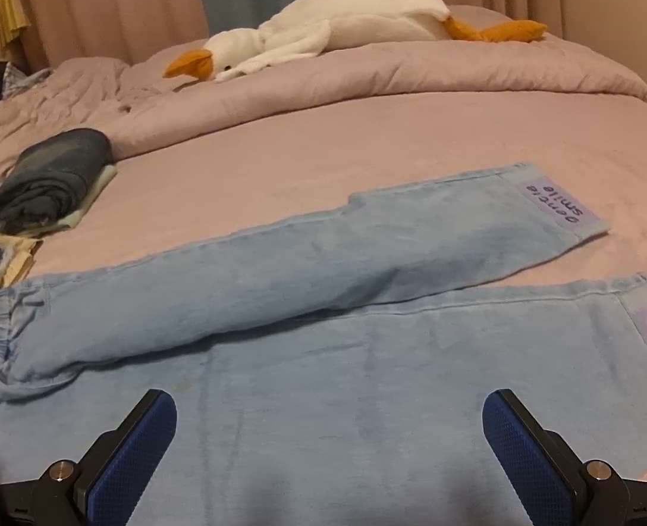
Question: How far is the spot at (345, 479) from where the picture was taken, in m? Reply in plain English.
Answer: From where the picture was taken, the spot at (345, 479) is about 0.176m away.

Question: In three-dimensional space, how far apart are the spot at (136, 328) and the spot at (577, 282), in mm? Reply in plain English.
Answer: The real-world distance between the spot at (136, 328) and the spot at (577, 282) is approximately 354mm.

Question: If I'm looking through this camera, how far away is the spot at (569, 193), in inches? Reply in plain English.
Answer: The spot at (569, 193) has a depth from the camera of 13.1in.

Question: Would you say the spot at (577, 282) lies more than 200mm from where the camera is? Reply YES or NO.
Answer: YES

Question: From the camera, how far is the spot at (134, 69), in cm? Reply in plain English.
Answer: The camera is separated from the spot at (134, 69) by 107.7cm.

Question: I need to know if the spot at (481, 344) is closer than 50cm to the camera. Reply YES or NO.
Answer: YES

